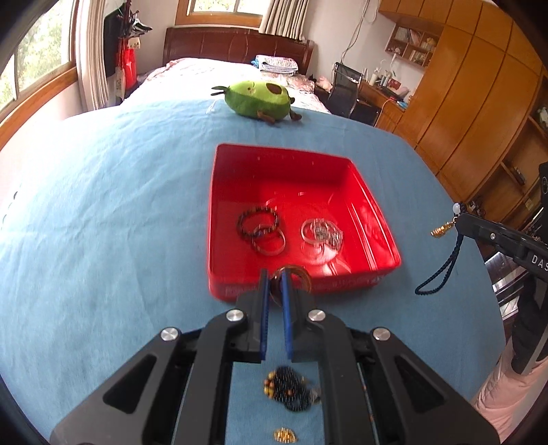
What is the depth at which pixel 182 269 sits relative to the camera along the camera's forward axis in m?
0.249

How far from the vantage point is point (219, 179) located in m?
0.355

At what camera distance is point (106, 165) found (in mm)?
319

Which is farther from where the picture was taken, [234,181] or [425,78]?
[425,78]

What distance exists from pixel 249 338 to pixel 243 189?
307mm

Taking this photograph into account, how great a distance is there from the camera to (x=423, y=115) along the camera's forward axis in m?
1.428

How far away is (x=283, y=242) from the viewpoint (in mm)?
309

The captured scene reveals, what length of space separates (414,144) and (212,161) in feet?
6.744

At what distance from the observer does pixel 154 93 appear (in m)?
1.222

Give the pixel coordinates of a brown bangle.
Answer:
(301, 274)

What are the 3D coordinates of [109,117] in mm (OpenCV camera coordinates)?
(-506, -331, 430)

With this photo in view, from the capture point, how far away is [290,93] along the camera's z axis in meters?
1.690

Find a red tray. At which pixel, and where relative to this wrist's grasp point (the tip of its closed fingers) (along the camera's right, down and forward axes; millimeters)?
(219, 219), offset (-82, -44, 178)

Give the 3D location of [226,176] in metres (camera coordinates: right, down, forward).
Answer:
(-0.086, -0.088, 0.361)

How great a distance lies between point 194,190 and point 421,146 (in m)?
2.082

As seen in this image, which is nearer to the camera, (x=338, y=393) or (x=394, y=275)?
(x=338, y=393)

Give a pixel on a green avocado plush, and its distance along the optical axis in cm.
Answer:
(259, 101), 47.3 cm

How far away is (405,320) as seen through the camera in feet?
0.895

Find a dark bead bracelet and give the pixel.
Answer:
(258,219)

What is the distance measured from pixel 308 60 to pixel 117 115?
250.5cm

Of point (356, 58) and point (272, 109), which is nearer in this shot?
point (272, 109)

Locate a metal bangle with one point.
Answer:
(269,243)
